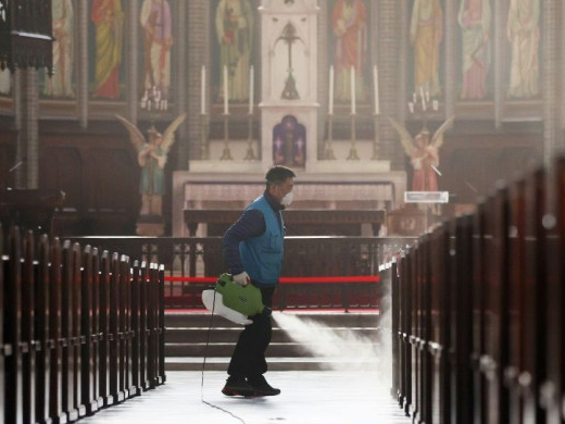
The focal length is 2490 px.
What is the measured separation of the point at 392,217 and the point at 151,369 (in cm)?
1271

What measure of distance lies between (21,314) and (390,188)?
24772 millimetres

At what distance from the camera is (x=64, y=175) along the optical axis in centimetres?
4422

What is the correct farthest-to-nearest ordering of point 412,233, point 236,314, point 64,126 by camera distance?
1. point 64,126
2. point 412,233
3. point 236,314

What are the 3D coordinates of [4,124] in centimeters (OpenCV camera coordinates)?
(-474, -149, 4241)

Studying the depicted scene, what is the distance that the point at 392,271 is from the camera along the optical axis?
1897 centimetres

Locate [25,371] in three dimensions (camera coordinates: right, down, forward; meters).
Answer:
(-1.31, 0.81, 12.65)

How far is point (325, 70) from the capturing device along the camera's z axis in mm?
46032

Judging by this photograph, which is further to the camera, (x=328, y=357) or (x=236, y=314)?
(x=328, y=357)

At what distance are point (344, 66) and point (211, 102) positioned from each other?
8.40 ft

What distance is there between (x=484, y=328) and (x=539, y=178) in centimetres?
244

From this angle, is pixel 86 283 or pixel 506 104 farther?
pixel 506 104

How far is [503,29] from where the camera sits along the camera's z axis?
4481 centimetres

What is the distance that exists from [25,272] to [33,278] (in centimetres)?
29

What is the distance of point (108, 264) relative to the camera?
1662cm

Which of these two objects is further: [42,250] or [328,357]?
[328,357]

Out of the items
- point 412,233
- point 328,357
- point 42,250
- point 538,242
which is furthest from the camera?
point 412,233

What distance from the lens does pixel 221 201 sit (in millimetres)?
37354

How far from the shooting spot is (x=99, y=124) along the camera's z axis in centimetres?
4495

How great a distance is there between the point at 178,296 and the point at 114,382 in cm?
1339

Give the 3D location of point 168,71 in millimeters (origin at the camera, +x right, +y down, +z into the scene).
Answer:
(-2103, -2606, 46047)

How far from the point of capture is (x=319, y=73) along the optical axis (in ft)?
151

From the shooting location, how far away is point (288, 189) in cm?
1757
